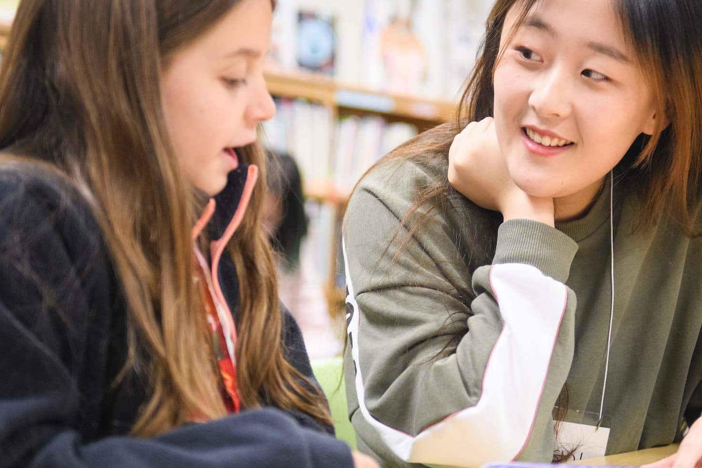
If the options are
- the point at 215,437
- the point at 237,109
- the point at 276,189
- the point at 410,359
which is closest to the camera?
the point at 215,437

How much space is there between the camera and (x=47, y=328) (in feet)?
2.57

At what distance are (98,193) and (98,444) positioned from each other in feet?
0.70

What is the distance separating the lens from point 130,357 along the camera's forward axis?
847 millimetres

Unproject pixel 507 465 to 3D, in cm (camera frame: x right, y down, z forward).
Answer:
(14, 20, 92)

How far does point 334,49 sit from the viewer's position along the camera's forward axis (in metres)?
4.25

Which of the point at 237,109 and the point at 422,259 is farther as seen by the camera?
the point at 422,259

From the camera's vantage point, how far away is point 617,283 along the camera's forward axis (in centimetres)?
136

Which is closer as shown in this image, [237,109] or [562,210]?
[237,109]

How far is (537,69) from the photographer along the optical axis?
1276 mm

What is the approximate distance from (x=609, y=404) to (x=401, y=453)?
0.38 meters

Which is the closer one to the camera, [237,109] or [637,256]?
[237,109]

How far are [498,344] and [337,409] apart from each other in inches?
20.2

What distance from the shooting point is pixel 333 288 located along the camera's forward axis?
3.94 m

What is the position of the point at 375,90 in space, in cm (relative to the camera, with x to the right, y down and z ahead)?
(10, -58, 424)

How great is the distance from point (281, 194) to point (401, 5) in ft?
6.28

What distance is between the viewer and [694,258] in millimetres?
1407

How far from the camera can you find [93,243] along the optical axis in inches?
33.2

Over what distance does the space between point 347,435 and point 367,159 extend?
2.72m

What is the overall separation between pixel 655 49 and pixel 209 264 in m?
0.59

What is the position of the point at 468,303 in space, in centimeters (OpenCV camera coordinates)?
(14, 8, 127)

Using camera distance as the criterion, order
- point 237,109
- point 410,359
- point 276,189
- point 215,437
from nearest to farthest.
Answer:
1. point 215,437
2. point 237,109
3. point 410,359
4. point 276,189

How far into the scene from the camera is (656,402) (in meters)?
1.41
